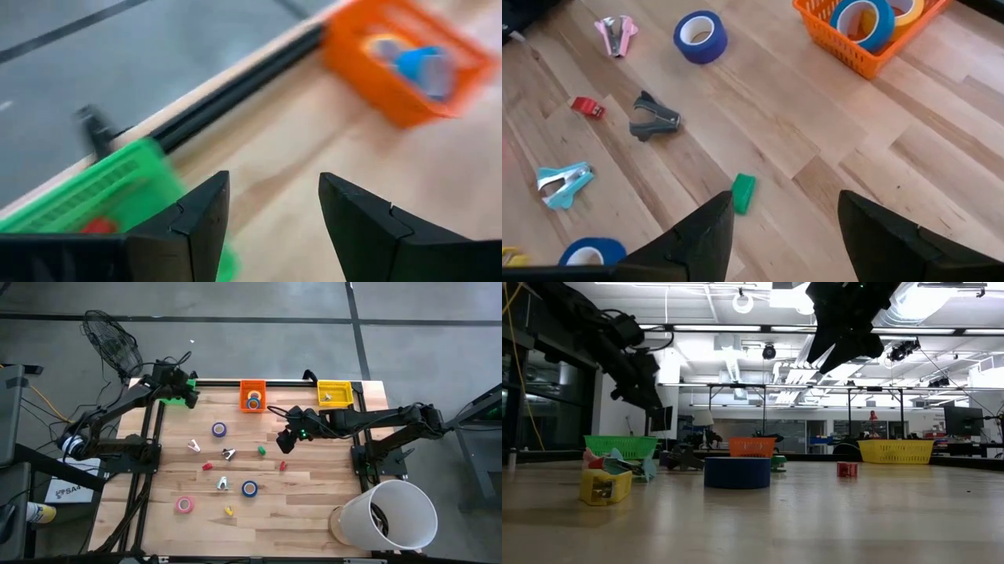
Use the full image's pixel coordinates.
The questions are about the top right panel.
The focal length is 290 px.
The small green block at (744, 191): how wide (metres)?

0.022 m

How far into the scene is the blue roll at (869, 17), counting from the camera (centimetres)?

28.8 cm

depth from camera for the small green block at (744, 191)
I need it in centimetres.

27.6 cm

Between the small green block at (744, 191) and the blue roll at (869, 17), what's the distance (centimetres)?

21.6 cm

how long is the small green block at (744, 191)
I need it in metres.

0.039 m

